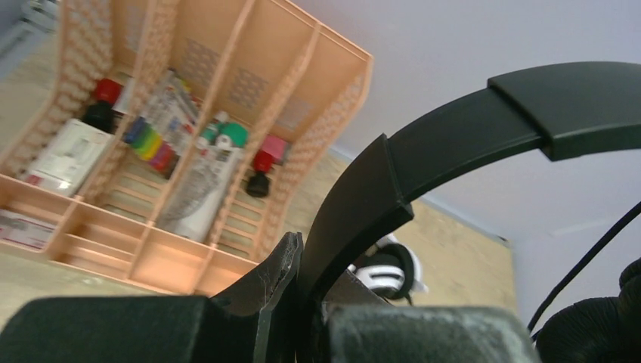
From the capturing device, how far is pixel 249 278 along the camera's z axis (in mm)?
89

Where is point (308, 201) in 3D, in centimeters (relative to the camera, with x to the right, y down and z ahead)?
(-3.2, 3.2, 62.4)

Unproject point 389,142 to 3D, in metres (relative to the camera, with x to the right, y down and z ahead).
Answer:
(0.015, -0.010, 0.075)

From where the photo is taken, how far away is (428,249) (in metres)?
0.74

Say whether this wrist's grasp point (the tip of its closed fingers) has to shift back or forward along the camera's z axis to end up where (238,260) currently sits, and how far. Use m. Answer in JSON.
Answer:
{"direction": "forward", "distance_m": 0.288}

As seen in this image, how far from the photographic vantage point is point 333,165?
690 mm

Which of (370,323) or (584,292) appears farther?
(584,292)

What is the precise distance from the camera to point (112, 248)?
39.3cm

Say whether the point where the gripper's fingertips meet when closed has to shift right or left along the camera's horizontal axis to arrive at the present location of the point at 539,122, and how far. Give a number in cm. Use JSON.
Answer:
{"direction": "right", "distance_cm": 4.5}

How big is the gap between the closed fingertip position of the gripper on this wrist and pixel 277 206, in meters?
0.39

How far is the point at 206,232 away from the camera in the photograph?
469 mm

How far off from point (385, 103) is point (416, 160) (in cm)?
53.7

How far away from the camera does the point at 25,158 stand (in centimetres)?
38.7

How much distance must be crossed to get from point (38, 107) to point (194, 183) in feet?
0.77

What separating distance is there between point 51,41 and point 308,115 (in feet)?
1.35

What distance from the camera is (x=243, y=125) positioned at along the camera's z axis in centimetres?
59.1

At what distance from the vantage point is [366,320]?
0.106 ft

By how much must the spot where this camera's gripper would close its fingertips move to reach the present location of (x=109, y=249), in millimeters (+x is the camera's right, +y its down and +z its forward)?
(-258, 54, 247)

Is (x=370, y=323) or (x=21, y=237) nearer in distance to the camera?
(x=370, y=323)

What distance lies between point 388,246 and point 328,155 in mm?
226

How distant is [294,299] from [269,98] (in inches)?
18.97

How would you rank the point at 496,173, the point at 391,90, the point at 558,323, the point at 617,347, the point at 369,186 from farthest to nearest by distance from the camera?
the point at 496,173
the point at 391,90
the point at 558,323
the point at 617,347
the point at 369,186

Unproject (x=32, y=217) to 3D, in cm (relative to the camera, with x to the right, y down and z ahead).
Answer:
(-35.9, 4.0, 39.3)

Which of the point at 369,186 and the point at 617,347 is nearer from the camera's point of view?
the point at 369,186

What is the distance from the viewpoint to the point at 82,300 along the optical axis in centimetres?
3.4

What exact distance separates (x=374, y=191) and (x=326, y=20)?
46.0cm

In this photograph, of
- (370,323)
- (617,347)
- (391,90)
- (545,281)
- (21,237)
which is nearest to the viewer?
(370,323)
